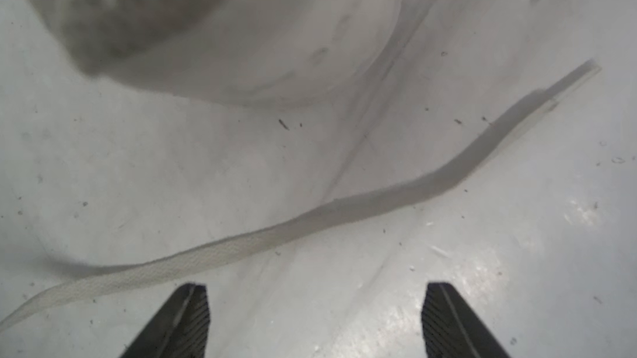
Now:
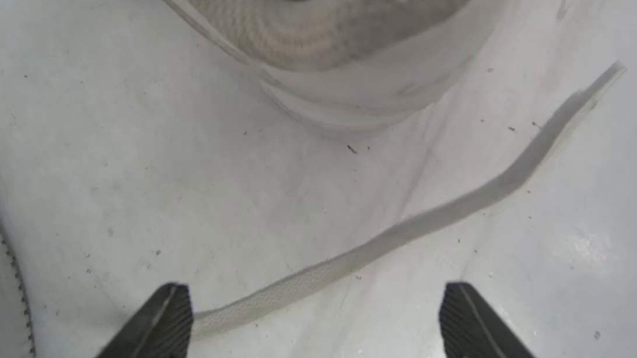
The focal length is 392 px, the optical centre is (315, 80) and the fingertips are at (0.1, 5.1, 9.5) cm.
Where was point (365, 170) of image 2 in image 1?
[295, 147]
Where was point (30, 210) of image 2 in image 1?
out of view
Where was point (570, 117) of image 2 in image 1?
[524, 117]
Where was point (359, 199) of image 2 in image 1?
[285, 176]
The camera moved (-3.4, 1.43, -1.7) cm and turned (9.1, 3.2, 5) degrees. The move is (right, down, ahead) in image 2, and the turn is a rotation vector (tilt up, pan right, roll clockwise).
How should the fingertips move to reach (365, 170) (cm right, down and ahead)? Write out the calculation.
In image 1: (295, 147)
Lens distortion: small
Corrected for the turn = (295, 147) rotated by (-9.1, -3.2, -5) degrees = (281, 216)
Disparity in x = 281 - 365 = -84 px
Pixels from centre = 281 - 315 = -34 px
Depth = (focal length · move right - pixels from centre · move ahead) / disparity = (392 · (-3.4) - (-34) · (-1.7)) / (-84) = (-1332.8 - 57.8) / (-84) = -1390.6 / (-84) = 16.6 cm
Right of the camera ≈ 2.1 cm
Down from the camera ≈ 3.5 cm
Offset = (right, down, depth) - fingertips = (2.1, 3.5, 16.6) - (0.1, 5.1, 9.5) = (2.0, -1.6, 7.1) cm
Would closing now pinch that exact spot? no
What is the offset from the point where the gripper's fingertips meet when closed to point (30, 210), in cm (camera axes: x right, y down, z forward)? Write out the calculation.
In image 1: out of view, so can't triangulate
Estimated depth ≈ 17.4 cm
Right of the camera ≈ -12.7 cm
Down from the camera ≈ 5.4 cm
Offset = (right, down, depth) - fingertips = (-12.7, 5.4, 17.4) - (0.1, 5.1, 9.5) = (-12.8, 0.3, 7.9) cm
Would closing now pinch that exact spot? no
